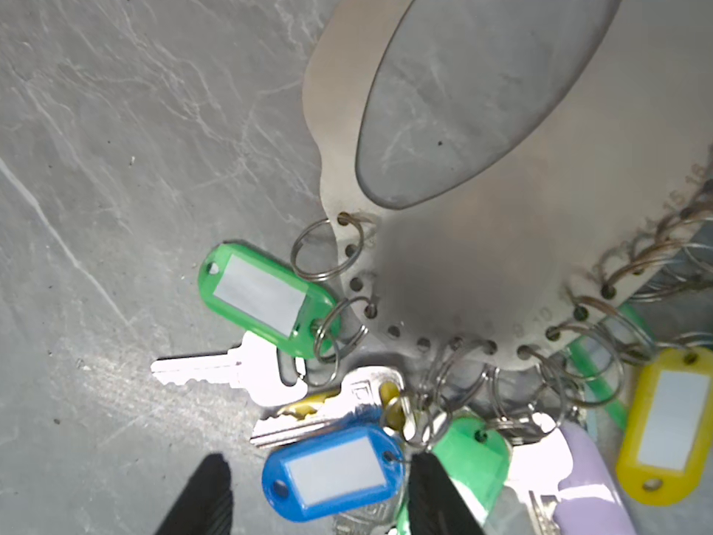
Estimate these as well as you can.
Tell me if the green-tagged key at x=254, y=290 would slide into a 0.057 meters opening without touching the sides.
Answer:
Yes
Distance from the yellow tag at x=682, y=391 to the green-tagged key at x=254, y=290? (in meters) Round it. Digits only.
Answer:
0.13
